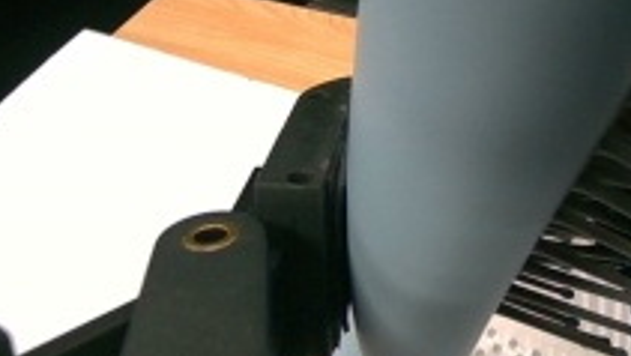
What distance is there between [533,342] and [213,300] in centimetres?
25.9

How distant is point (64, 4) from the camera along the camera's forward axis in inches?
51.39

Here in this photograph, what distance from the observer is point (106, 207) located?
1.459ft

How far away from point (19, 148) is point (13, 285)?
12.4 centimetres

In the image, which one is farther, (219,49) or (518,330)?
(219,49)

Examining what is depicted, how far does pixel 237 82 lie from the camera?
0.484m

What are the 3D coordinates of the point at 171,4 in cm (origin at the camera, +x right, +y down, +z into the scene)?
(-12.8, -15.9, 61.0)

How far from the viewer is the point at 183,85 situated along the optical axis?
0.501 meters

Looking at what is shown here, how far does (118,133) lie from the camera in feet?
1.601

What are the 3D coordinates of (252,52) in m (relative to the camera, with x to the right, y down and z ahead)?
(-0.049, -0.102, 0.531)

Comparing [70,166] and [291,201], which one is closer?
[291,201]

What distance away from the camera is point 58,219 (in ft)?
1.478

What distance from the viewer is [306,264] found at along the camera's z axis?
0.081 metres

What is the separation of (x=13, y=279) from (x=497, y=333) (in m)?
0.292

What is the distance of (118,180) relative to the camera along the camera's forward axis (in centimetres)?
45.5

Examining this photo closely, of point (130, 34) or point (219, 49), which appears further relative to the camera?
point (130, 34)

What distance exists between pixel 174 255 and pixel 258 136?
370mm

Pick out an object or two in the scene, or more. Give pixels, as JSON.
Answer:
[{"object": "blue handle", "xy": [497, 88]}]
